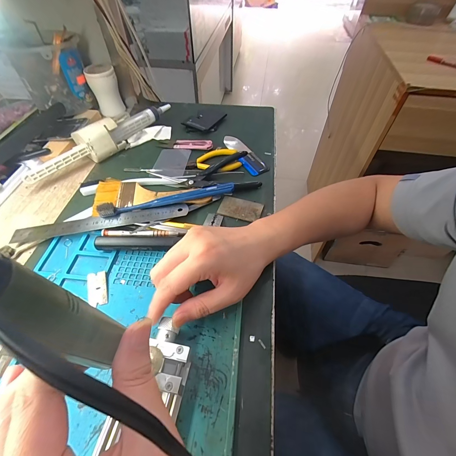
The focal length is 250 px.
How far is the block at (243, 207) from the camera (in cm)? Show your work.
Opposite edges: (220, 204), (261, 215)
True size across the view ≈ 6.1 cm
Apparent size = √((261 − 220)² + (215 − 204)²) = 42 px
Distance = focal length × true size / apparent size = 250 × 6.1 / 42 = 36.3 cm
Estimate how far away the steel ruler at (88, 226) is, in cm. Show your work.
Opposite edges: (11, 238), (189, 208)
True size across the view ≈ 23.9 cm
Apparent size = √((189 − 11)² + (238 − 208)²) = 181 px
Distance = focal length × true size / apparent size = 250 × 23.9 / 181 = 33.0 cm
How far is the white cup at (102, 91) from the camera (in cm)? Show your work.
Opposite edges: (96, 64), (115, 119)
True size across the view ≈ 11.8 cm
Apparent size = √((115 − 96)² + (119 − 64)²) = 58 px
Distance = focal length × true size / apparent size = 250 × 11.8 / 58 = 50.9 cm
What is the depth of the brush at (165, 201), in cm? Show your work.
Opposite edges: (97, 212), (234, 186)
True size across the view ≈ 19.5 cm
Apparent size = √((234 − 97)² + (212 − 186)²) = 139 px
Distance = focal length × true size / apparent size = 250 × 19.5 / 139 = 35.1 cm
